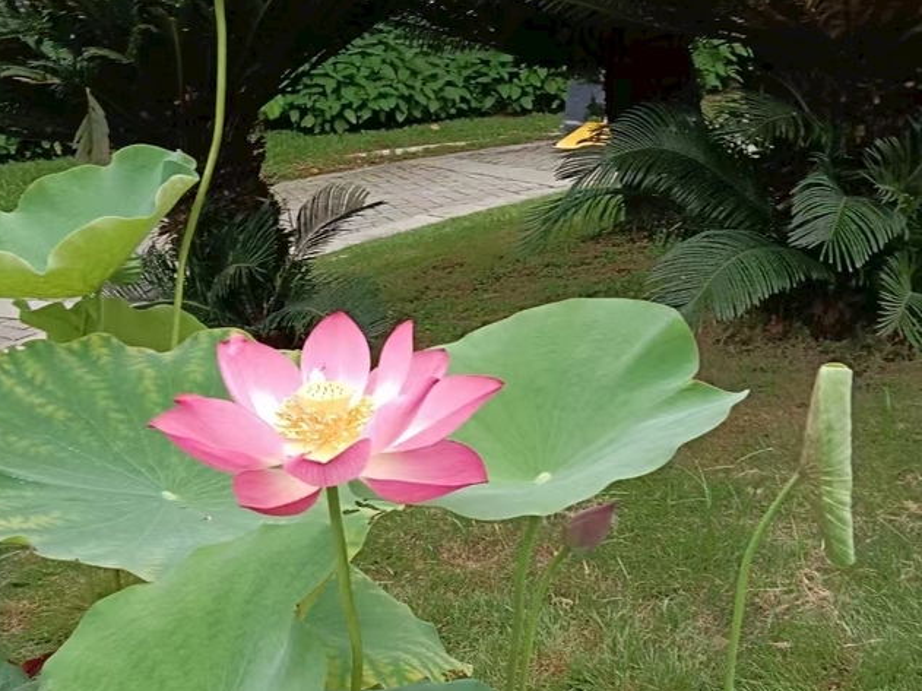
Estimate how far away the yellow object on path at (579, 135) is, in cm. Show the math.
Endpoints: (554, 146), (610, 132)
Physical size: about 18.6 cm
Apparent size = sqrt((610 - 554)^2 + (146 - 132)^2) = 58 px
Focal length: about 1230 px
Depth = focal length * physical size / apparent size = 1230 * 18.6 / 58 = 394.4 cm
